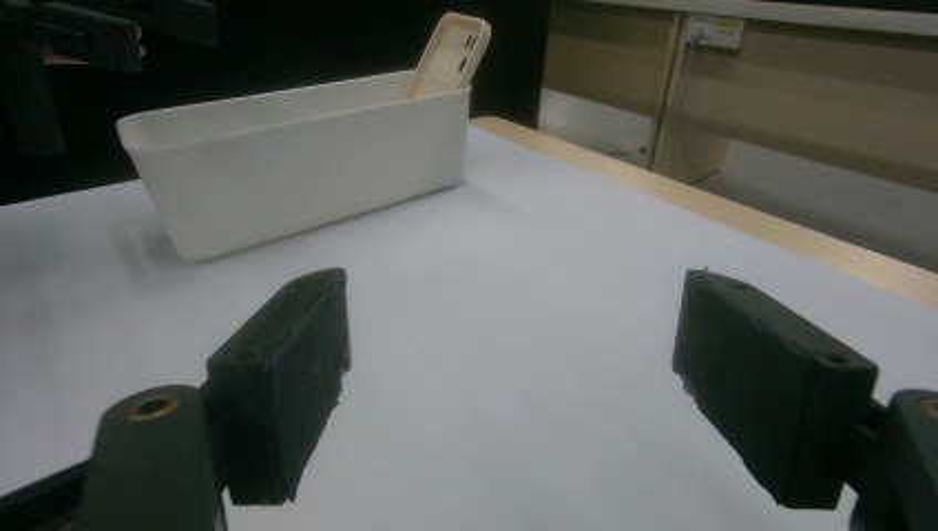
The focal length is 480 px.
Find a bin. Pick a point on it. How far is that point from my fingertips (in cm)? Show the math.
Where the fingertips would meet: pixel (505, 302), depth ~ 11.2 cm
Bin: pixel (306, 167), depth ~ 36.9 cm
Forward = object depth - fingertip depth = 36.9 - 11.2 = 25.7 cm
Right of the fingertips ~ -13.3 cm
Down from the fingertips ~ -8.5 cm
Distance = sqrt(forward**2 + right**2 + down**2) = sqrt(25.7**2 + (-13.3)**2 + (-8.5)**2) = 30.2 cm
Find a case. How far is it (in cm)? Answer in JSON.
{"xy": [452, 51], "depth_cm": 45.7}
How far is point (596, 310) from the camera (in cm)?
31.7
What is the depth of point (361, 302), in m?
0.326
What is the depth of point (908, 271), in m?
0.384
